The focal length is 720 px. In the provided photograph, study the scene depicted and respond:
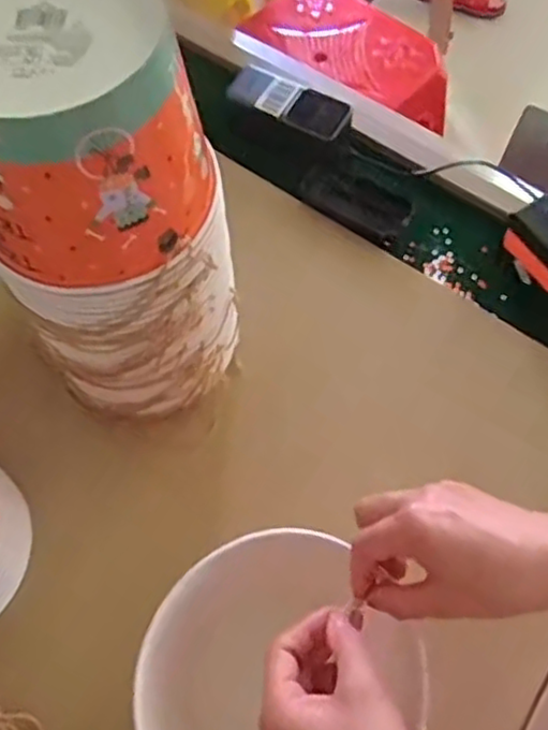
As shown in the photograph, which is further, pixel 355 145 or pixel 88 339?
pixel 355 145

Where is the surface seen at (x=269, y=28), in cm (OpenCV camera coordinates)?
(-0.6, -51.7, 105.8)

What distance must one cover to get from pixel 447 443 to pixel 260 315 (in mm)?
194

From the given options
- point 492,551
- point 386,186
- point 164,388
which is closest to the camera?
point 492,551

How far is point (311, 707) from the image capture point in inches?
14.75

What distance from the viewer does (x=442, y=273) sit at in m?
0.69

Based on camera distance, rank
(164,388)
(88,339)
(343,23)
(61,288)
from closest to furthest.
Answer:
(61,288) → (88,339) → (164,388) → (343,23)

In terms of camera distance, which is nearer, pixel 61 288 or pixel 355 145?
pixel 61 288

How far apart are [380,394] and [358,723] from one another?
0.993 ft

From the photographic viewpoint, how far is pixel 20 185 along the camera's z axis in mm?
355

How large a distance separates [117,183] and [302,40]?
2.585ft

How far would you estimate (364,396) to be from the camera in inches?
24.74

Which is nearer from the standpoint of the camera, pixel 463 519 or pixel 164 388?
pixel 463 519

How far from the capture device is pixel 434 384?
0.62m

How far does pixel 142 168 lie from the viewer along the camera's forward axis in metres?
0.37

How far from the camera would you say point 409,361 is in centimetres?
62.3

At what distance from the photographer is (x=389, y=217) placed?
0.70 m

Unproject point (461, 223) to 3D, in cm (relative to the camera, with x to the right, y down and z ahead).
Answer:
(18.5, -14.0, 69.7)

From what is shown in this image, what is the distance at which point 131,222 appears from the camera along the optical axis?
0.39 meters

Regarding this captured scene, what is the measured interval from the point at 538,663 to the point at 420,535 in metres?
0.26

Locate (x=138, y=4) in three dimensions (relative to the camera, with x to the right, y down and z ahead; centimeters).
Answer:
(-7.2, -19.1, 36.3)

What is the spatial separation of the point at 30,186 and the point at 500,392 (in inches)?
16.39

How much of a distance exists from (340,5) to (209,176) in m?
0.79
